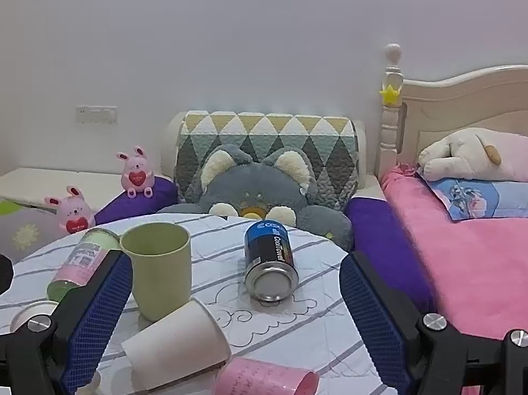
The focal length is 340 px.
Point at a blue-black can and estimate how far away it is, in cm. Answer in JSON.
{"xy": [272, 276], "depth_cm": 38.0}
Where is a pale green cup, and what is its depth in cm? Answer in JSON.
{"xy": [169, 281], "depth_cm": 33.5}
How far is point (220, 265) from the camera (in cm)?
47.3
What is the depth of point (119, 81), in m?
1.417
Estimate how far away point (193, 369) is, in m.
0.267
